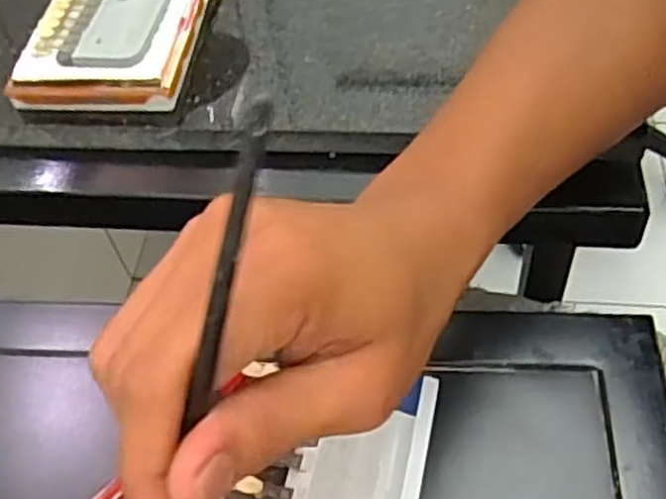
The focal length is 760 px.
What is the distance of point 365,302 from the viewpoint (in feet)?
0.75

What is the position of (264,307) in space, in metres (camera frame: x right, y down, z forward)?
(-0.019, 0.016, 0.214)

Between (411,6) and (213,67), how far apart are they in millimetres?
128

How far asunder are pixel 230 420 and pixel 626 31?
9.53 inches

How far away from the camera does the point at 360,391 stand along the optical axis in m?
0.24

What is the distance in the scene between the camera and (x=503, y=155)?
0.30m

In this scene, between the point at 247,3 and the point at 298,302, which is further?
the point at 247,3

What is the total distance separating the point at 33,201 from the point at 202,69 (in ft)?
0.40

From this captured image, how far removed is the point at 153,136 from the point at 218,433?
9.70 inches

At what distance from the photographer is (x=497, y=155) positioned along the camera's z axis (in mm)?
301

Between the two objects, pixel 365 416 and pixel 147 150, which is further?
pixel 147 150

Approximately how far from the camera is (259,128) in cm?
16.4

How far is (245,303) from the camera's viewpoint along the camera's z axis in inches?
8.41

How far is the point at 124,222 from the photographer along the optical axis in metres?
0.43

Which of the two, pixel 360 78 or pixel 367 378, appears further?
pixel 360 78

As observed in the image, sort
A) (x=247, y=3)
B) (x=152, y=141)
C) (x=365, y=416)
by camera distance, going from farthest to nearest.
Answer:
(x=247, y=3), (x=152, y=141), (x=365, y=416)

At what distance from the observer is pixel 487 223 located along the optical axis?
28.7 cm

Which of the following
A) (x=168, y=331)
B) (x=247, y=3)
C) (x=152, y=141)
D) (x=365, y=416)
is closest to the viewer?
(x=168, y=331)

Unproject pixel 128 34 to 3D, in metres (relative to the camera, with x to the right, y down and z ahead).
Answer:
(-0.116, -0.123, 0.425)

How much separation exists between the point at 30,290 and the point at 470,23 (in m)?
0.57

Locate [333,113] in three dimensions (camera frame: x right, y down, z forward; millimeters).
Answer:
(0, -75, 409)

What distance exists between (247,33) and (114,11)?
7.8 cm

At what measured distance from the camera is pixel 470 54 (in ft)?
1.43
